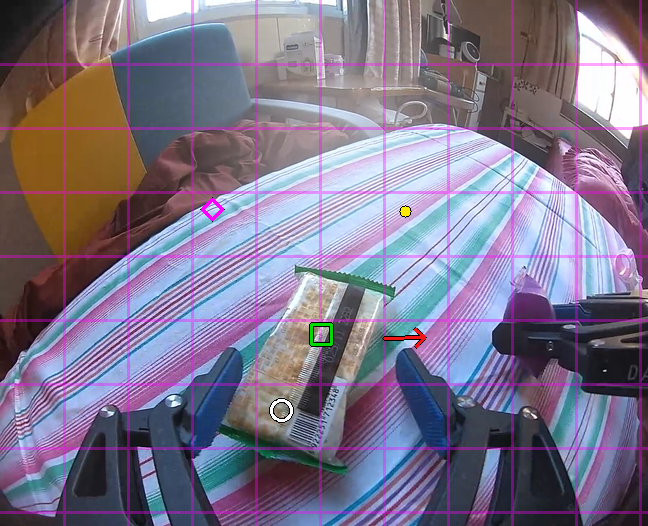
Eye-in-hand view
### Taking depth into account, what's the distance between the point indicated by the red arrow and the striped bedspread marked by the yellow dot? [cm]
Around 12.3 centimetres.

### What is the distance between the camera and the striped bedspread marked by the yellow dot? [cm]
Around 20.7 centimetres.

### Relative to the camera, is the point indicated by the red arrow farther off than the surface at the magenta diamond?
No.

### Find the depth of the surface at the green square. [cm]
Around 11.3 centimetres.

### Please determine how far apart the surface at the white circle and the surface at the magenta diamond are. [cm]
Around 20.2 centimetres.

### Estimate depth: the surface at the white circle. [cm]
Around 9.0 centimetres.

